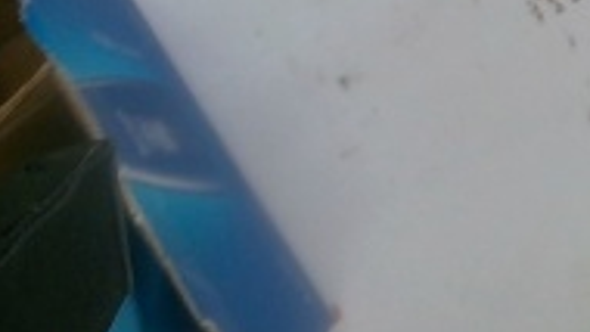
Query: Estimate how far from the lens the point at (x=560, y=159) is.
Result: about 370 mm
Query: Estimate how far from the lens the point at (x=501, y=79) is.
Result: about 374 mm
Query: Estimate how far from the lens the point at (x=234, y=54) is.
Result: about 400 mm
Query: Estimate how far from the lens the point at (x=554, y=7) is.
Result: about 368 mm
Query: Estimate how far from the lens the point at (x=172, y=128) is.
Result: about 328 mm
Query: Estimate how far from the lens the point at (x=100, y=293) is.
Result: about 93 mm
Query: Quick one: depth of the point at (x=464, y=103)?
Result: about 378 mm
